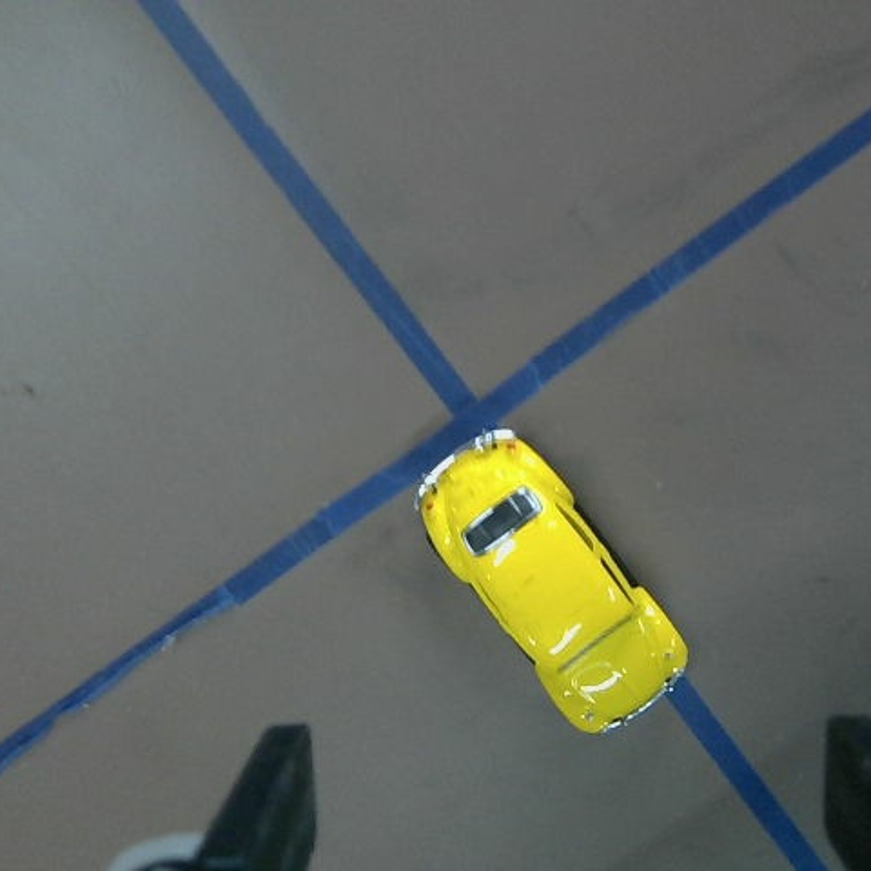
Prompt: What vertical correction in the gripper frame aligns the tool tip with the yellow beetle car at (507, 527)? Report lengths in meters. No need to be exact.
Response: 0.02 meters up

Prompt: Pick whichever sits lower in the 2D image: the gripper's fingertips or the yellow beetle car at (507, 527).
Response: the gripper's fingertips

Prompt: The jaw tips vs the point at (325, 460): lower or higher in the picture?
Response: lower

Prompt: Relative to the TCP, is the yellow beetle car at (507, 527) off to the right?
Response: no

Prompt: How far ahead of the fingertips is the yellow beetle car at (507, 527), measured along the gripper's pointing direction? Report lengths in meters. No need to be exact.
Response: 0.10 meters

